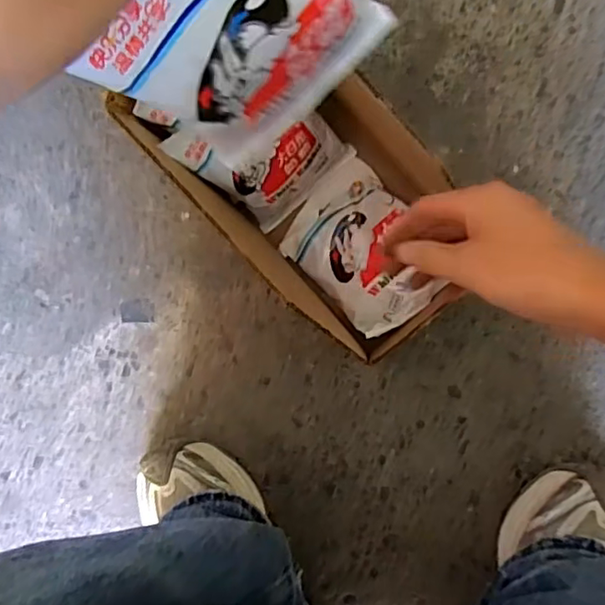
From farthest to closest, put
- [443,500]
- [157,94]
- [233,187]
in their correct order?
[443,500]
[233,187]
[157,94]

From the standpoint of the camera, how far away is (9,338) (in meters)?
0.643

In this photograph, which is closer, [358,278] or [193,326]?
[358,278]

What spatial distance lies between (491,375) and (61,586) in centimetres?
44.2

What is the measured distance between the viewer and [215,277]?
1.991 ft

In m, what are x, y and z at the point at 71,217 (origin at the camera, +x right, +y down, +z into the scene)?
(-0.249, -0.092, 0.627)

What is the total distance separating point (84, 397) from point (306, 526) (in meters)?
0.275

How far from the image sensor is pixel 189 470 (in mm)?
555

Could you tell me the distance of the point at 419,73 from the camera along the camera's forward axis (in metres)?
0.569

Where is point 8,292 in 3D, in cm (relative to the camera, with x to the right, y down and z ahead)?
(-32.3, -1.2, 63.9)

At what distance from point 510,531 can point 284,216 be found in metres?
0.380

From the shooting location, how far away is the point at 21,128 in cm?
63.2

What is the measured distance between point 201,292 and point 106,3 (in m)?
0.459

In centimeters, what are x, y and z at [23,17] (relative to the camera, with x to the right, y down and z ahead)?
(-7.0, -7.2, 14.6)

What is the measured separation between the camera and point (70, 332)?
63.4 cm

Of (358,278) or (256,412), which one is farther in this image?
(256,412)

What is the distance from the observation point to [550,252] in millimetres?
282

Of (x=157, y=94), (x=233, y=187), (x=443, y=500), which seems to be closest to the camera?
(x=157, y=94)

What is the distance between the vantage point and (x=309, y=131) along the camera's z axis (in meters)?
0.522

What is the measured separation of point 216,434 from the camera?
0.609m

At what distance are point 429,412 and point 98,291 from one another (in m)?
0.372

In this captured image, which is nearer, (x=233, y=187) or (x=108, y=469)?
(x=233, y=187)

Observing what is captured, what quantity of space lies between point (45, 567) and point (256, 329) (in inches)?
13.87
